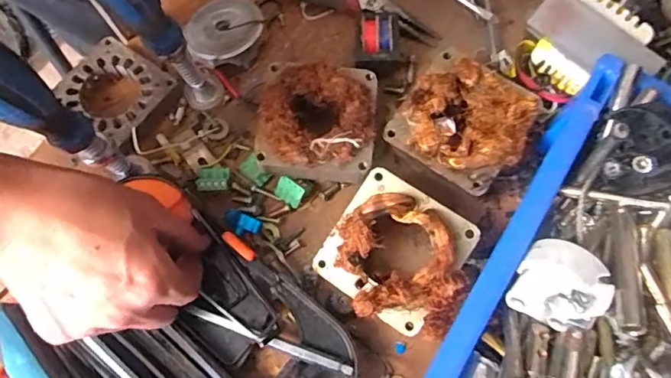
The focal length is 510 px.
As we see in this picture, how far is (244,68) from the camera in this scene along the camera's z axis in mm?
397

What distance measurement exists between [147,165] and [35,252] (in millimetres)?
132

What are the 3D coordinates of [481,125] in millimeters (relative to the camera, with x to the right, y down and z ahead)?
(99, -43, 343)

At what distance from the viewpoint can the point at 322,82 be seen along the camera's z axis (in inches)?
14.02

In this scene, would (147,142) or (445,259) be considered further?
(147,142)

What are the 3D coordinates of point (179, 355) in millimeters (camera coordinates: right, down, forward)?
(-99, 106, 324)

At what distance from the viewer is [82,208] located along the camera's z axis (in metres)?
0.257

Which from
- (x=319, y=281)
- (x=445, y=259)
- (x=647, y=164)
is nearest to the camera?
(x=647, y=164)

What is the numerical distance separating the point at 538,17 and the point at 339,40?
14.9 cm

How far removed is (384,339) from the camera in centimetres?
34.9

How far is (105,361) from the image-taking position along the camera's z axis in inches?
12.63

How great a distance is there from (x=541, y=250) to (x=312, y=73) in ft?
0.617

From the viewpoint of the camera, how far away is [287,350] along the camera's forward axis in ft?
1.064

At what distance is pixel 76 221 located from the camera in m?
0.253

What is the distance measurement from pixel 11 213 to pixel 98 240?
1.59 inches

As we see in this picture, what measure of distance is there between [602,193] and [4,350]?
0.360m

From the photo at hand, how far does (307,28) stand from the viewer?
416mm

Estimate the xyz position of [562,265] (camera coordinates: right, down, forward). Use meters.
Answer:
(0.116, 0.039, 0.259)

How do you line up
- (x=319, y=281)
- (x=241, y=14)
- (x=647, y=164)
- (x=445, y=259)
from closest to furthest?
(x=647, y=164) → (x=445, y=259) → (x=319, y=281) → (x=241, y=14)

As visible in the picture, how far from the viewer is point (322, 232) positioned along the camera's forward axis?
1.205ft

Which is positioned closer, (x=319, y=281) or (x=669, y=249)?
(x=669, y=249)

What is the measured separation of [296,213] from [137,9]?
17.0 centimetres

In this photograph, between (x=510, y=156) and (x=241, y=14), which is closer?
(x=510, y=156)
